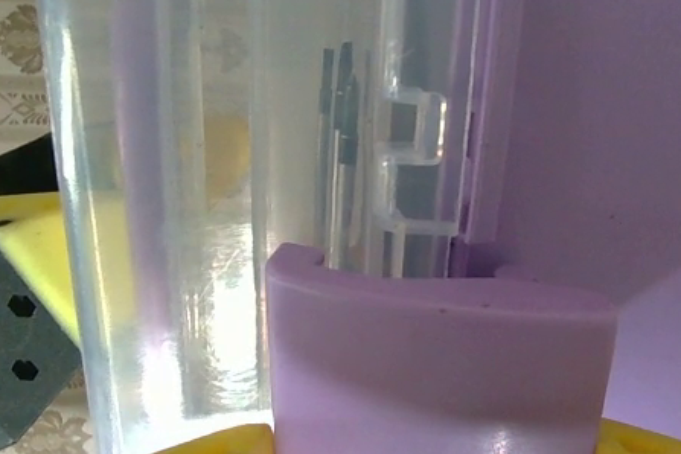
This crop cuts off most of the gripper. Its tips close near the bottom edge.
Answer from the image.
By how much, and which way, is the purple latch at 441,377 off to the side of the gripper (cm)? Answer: right: 0.2 centimeters
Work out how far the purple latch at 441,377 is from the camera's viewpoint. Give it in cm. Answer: 7.2 centimeters
